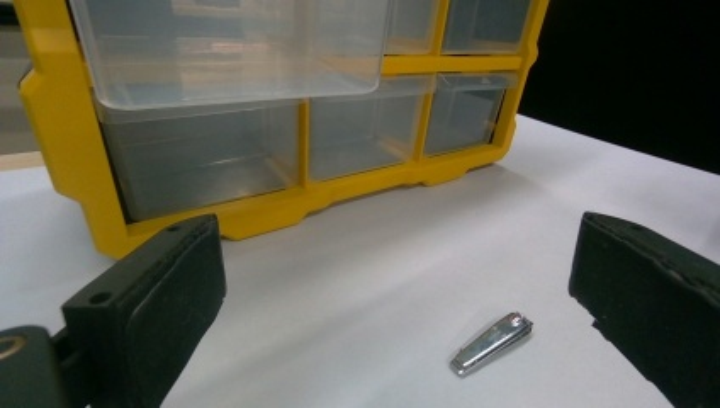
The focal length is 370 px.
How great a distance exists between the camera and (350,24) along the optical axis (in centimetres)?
15.7

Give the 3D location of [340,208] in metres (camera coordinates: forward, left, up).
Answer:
(0.311, 0.015, -0.004)

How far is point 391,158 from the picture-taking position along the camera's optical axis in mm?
335

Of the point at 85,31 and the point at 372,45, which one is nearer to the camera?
the point at 85,31

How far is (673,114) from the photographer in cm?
96.6

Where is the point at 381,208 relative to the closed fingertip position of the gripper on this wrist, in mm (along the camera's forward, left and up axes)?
(206, -9, 2)

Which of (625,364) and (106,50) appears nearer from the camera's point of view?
(106,50)

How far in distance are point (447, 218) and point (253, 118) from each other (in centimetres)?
17.6

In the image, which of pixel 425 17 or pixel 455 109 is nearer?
pixel 425 17

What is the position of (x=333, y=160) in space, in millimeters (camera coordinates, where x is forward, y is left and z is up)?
(298, 20, 34)

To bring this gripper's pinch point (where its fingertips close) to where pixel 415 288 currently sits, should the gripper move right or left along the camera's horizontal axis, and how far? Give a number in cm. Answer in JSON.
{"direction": "right", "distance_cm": 2.6}

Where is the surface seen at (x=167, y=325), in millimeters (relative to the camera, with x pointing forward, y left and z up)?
(67, 35, -22)

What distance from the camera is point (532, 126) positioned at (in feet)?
1.924

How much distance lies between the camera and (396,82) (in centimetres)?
28.8

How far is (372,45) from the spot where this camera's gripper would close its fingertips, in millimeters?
94

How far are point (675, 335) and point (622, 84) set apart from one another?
124.4 centimetres

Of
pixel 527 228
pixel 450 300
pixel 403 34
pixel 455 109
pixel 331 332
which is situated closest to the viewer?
pixel 331 332

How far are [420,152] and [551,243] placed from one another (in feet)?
0.446

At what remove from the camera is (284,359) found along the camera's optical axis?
18.0 centimetres

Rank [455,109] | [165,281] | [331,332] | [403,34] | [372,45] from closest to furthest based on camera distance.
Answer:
[165,281], [372,45], [331,332], [403,34], [455,109]

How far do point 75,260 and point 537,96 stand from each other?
4.240 ft

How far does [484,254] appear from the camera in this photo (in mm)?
273

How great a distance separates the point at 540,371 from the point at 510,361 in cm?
1.5

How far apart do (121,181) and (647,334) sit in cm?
24.1

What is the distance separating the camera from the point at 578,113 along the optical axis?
113.6cm

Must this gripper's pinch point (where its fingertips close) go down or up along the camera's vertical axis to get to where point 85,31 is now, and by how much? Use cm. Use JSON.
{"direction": "up", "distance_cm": 6.4}

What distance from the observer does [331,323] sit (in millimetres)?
203
